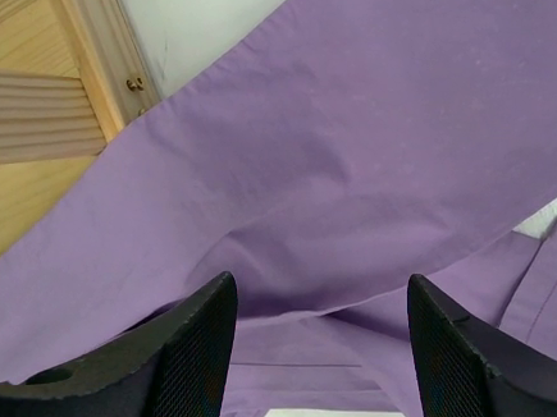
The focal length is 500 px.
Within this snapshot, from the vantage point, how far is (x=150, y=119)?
0.315 metres

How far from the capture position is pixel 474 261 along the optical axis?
11.82 inches

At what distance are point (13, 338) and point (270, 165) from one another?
22.7 centimetres

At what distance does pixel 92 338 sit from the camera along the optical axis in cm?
35.5

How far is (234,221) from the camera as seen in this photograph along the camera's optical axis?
336 mm

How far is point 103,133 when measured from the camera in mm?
322

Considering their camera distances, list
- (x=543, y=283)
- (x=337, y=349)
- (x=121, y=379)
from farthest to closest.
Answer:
(x=337, y=349)
(x=543, y=283)
(x=121, y=379)

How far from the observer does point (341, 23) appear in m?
0.308

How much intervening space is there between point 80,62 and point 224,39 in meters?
0.090

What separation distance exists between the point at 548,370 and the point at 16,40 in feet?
1.381

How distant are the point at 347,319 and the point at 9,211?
11.25 inches

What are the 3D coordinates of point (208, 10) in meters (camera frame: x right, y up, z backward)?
(-0.046, 0.130, -0.339)

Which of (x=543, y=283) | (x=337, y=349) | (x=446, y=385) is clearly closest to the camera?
(x=446, y=385)

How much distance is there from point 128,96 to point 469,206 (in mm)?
224

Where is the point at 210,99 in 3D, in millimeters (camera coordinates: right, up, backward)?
(-43, 70, -331)

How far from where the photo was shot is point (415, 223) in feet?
1.009

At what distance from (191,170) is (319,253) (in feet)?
0.321

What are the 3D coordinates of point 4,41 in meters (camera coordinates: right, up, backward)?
(-0.202, 0.124, -0.394)

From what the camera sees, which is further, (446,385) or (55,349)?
(55,349)

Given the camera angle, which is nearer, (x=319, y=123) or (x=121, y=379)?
(x=121, y=379)

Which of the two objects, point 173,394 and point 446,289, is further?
point 446,289

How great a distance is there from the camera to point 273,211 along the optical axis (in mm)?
336

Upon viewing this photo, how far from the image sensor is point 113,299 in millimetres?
340
